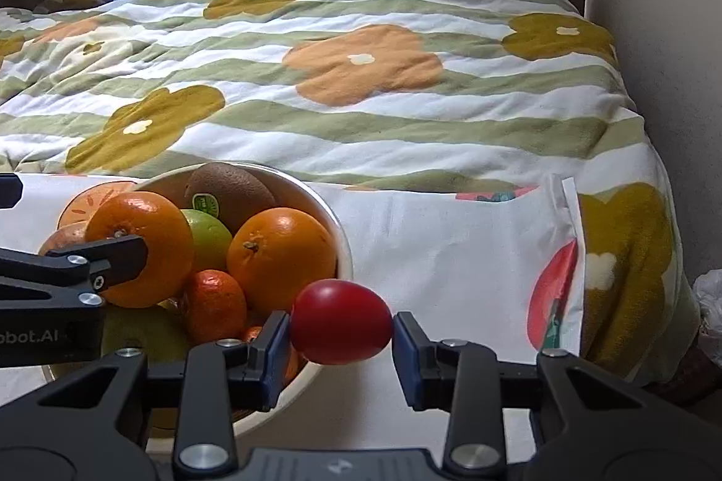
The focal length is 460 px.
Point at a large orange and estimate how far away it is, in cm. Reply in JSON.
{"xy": [164, 241], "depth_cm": 20.4}
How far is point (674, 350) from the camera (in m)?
0.491
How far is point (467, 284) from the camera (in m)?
0.269
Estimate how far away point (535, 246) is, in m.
0.267
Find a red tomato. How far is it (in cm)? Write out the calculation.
Position in the image: (340, 331)
Endpoints: (341, 280), (341, 364)
Size in pixels = 364 - 280 = 84 px
Physical size ~ 2.6 cm
Depth = focal length * physical size / size in pixels = 460 * 2.6 / 84 = 14.2 cm
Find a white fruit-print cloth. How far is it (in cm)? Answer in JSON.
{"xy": [455, 254], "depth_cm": 28.6}
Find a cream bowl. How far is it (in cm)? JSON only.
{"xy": [334, 223], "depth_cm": 26.5}
